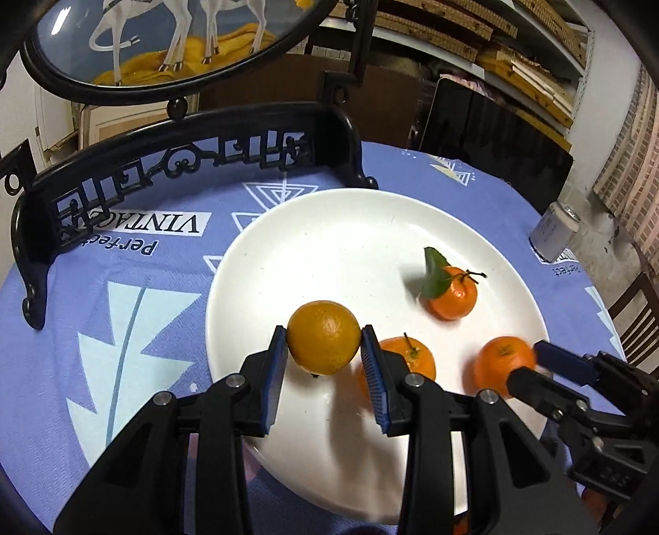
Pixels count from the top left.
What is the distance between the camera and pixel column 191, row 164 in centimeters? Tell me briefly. From the viewpoint of this photo, pixel column 191, row 164 is 20.8 cm away.
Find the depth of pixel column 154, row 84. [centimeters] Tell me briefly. Along the camera's viewing axis, pixel column 154, row 84 is 12.5 cm out.
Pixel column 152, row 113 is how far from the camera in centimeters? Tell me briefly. The z-distance from the camera to pixel column 152, row 113 is 66.3 cm.
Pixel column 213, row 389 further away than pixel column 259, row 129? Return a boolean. False
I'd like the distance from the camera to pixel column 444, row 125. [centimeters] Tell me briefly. In camera coordinates, pixel column 444, row 125 has a depth of 77.6 cm.
